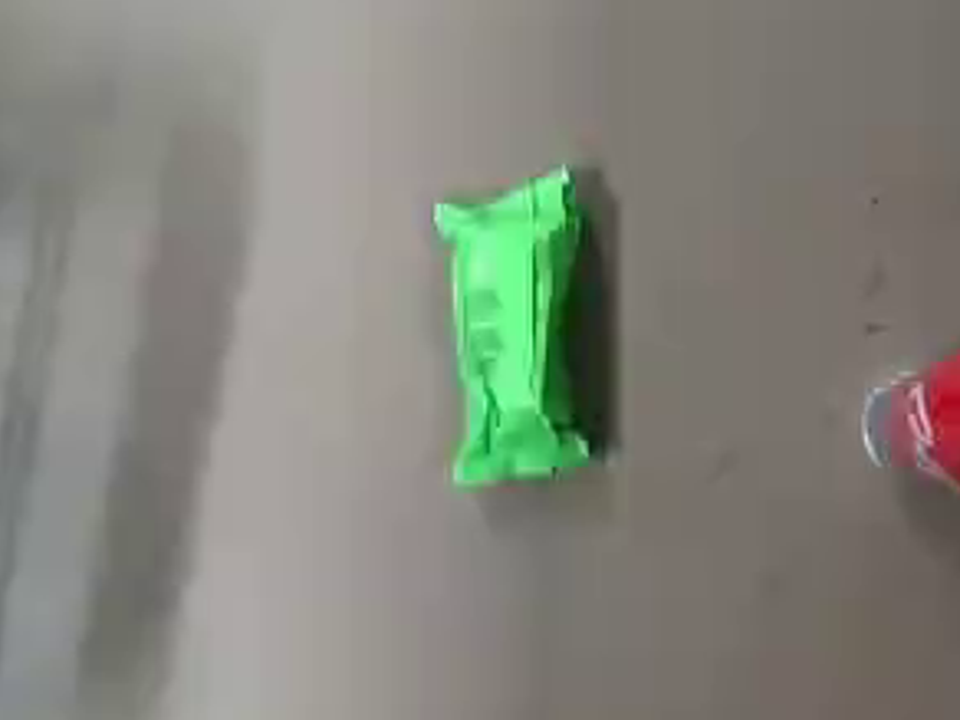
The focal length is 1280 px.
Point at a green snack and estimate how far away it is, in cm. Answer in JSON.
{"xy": [517, 241], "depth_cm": 51.9}
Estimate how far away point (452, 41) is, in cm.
54.7
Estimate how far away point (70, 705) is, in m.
0.568
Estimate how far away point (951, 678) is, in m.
0.563
